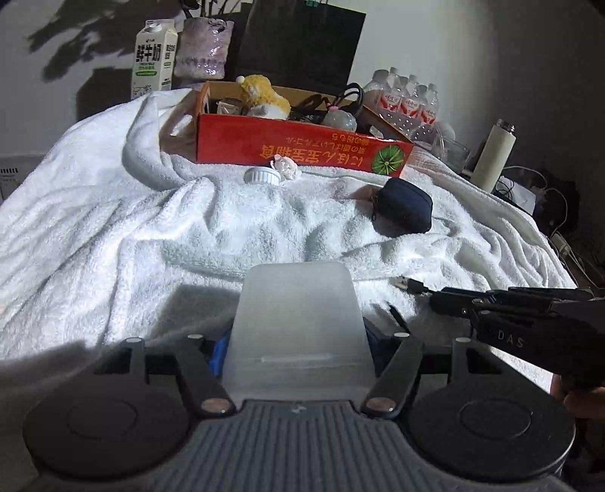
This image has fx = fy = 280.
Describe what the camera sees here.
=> A surface draped in fluffy white cloth holds an open cardboard box of assorted items, with a carton, clear bottles and a pale flask behind or beside it. A small dark pouch and a cable lie on the cloth. Black gripper parts and a translucent rectangular object fill the foreground, and part of a hand shows at the right edge.
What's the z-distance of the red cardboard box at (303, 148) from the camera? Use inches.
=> 14.2in
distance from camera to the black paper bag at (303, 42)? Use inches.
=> 19.0in
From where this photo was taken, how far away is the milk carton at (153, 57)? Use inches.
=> 16.0in
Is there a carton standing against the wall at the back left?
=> Yes, a white and green one.
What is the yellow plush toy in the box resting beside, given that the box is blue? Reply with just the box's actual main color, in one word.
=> Red
